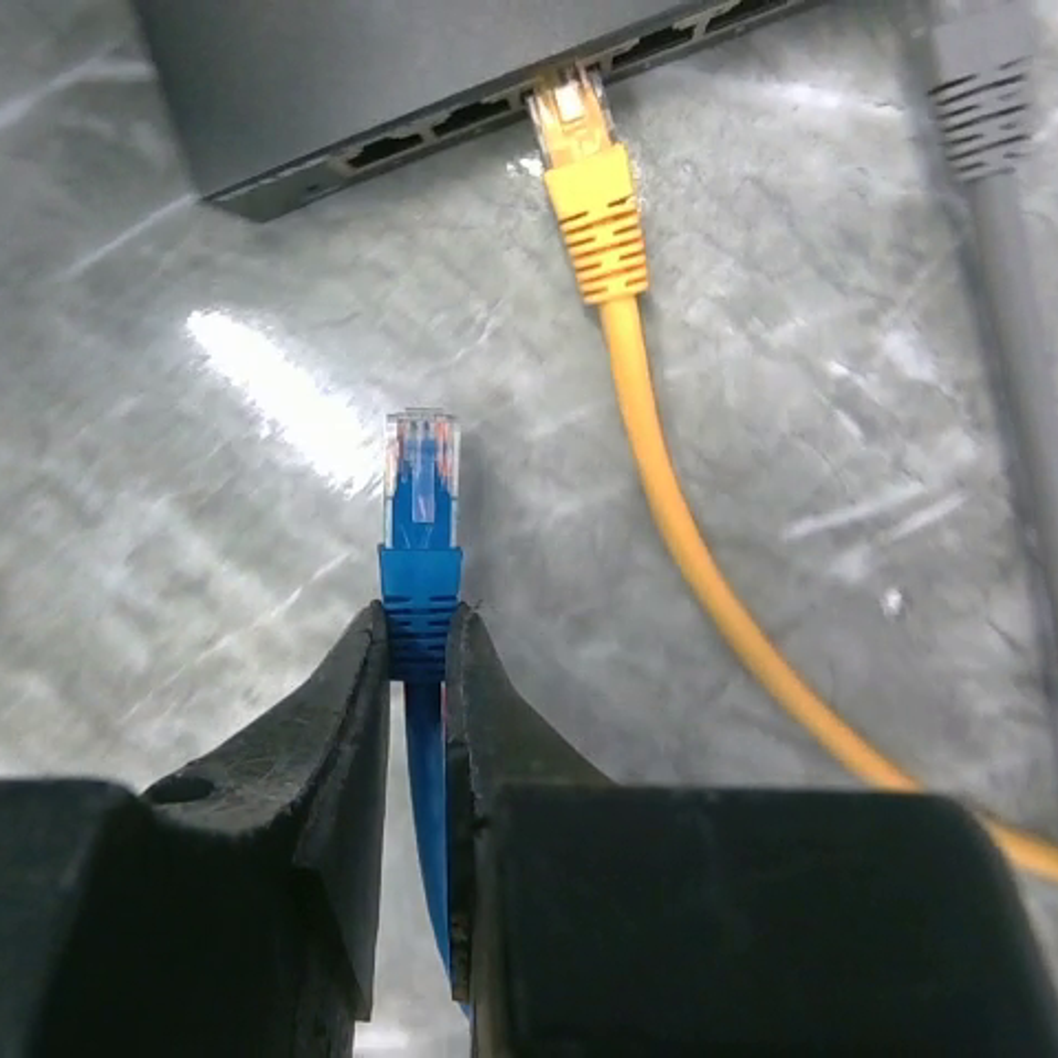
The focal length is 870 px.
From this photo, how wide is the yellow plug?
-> 1.3cm.
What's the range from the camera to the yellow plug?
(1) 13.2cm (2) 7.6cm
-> (1)
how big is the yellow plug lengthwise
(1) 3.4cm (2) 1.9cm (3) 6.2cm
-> (1)
